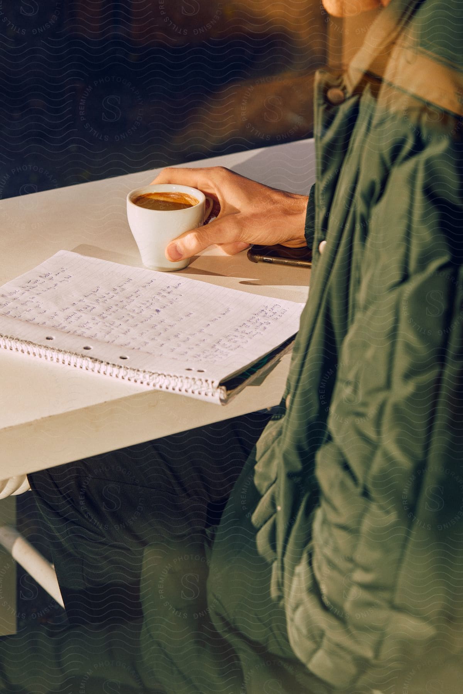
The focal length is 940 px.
Operator: Grasp planning: width of the white espresso cup? Round it.
Robot: Something like 8 cm.
Operator: Tell me the distance from the viewpoint to the smartphone. Round it.
Robot: About 93 cm from the camera.
Operator: What distance separates the white espresso cup located at (x=164, y=224) from the smartphone located at (x=281, y=255)? Round it.
Robot: Estimated: 13 cm.
